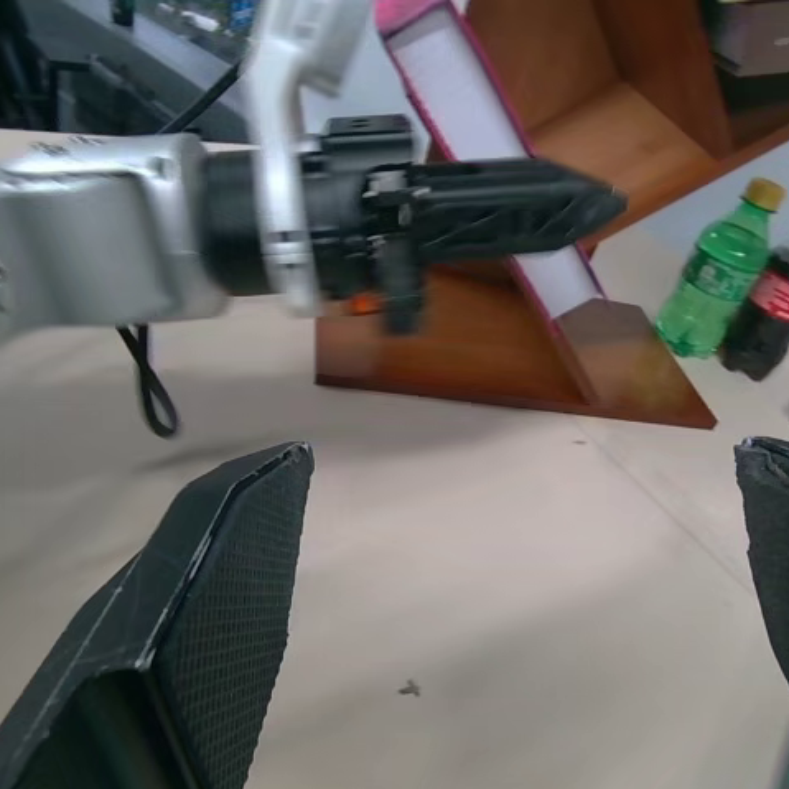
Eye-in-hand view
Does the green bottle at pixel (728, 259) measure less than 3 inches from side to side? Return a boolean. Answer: true
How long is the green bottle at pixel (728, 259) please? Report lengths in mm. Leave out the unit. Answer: 154
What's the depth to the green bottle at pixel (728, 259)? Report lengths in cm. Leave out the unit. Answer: 51.3
